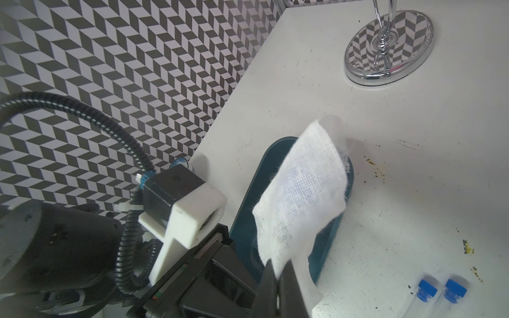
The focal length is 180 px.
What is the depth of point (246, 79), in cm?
57.8
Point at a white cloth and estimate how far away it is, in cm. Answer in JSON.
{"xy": [303, 197], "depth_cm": 8.1}
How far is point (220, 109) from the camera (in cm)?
63.1
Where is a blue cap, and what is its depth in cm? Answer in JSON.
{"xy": [455, 292], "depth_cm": 19.8}
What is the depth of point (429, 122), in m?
0.272
